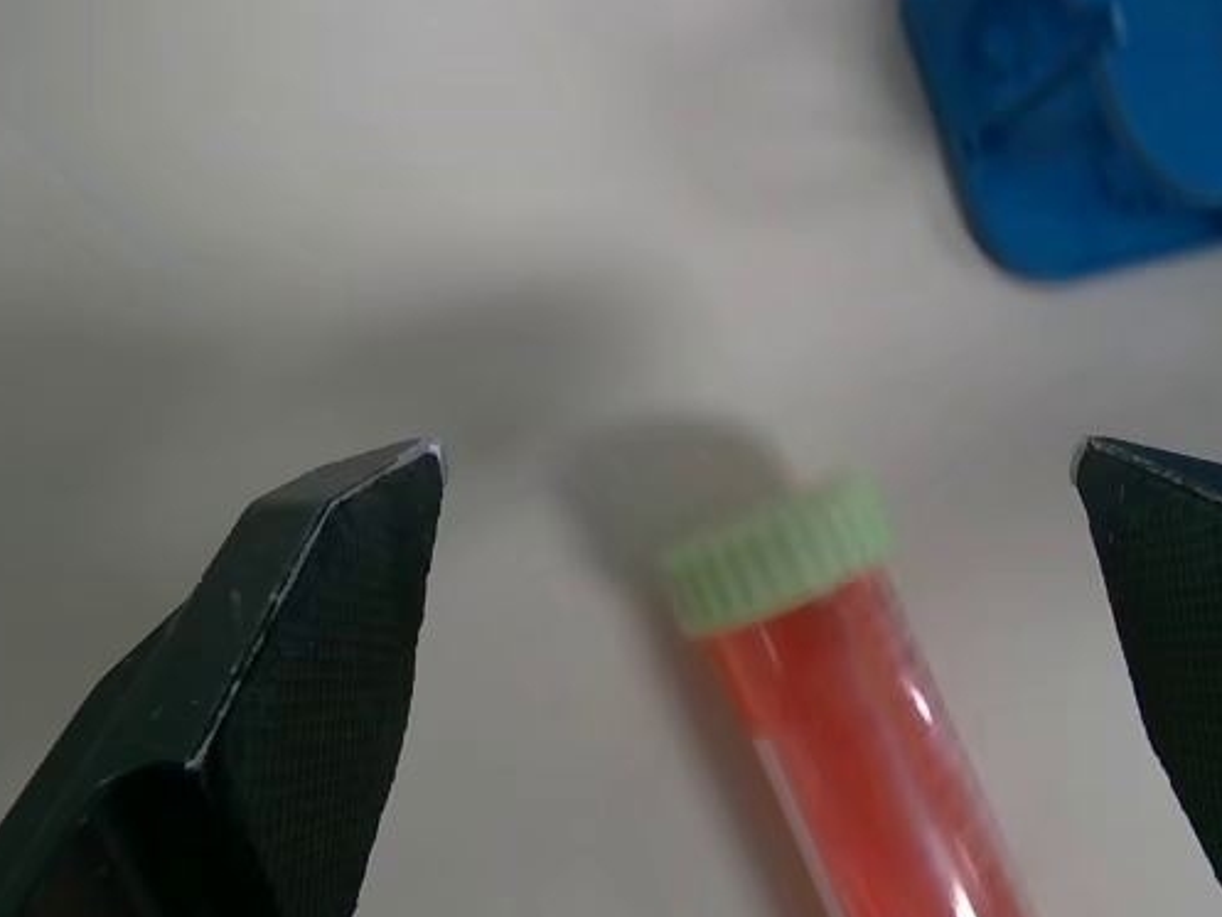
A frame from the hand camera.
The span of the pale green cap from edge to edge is 1.4 centimetres.
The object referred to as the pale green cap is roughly 3.3 centimetres long.
